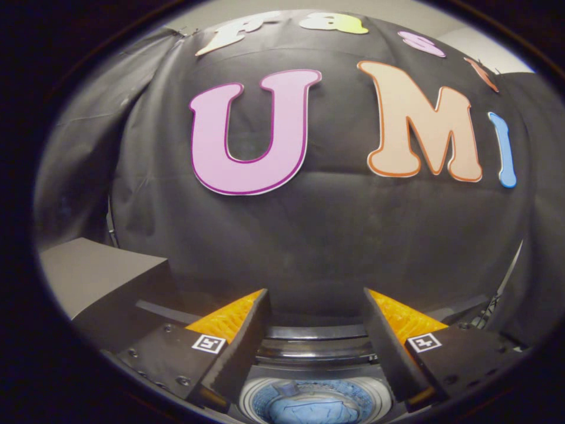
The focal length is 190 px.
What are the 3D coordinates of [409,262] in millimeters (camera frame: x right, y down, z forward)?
(265, 124, 330)

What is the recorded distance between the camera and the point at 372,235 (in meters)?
0.335

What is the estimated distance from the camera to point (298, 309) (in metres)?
0.381

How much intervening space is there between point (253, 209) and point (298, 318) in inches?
11.81

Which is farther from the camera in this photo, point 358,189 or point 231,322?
point 358,189

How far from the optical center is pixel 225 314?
10.0cm

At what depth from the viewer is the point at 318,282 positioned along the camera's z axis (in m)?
0.365

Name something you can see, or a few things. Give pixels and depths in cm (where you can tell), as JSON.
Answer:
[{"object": "grey box", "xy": [97, 277]}, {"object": "black cloth wall", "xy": [322, 235], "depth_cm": 35.0}, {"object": "washer", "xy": [316, 353]}, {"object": "drum", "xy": [257, 400]}]

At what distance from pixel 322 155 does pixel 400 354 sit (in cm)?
33.7

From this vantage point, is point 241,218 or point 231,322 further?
point 241,218

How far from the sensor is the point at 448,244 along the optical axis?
0.310m

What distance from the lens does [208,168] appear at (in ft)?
1.202

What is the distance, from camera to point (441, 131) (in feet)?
0.900

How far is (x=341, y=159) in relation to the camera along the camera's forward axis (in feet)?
1.058

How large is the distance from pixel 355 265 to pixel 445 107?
0.482 metres

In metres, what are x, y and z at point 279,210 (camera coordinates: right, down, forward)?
(-0.006, -0.003, 0.356)

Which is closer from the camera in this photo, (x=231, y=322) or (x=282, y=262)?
(x=231, y=322)

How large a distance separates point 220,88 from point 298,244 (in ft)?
1.413
